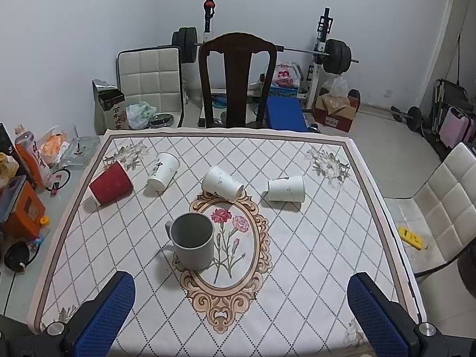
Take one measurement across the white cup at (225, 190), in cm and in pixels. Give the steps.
Physical size ≈ 9.8 cm
Opposite edges: (205, 175), (237, 199)
Size in pixels = √((237 − 205)² + (199 − 175)²) = 40 px
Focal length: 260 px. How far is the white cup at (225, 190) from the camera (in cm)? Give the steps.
Distance = focal length × physical size / size in pixels = 260 × 9.8 / 40 = 63.7 cm
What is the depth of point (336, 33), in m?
2.017
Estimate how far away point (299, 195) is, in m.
0.626
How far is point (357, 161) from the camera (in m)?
0.806
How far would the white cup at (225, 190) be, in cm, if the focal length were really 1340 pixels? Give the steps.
Distance = focal length × physical size / size in pixels = 1340 × 9.8 / 40 = 328.3 cm
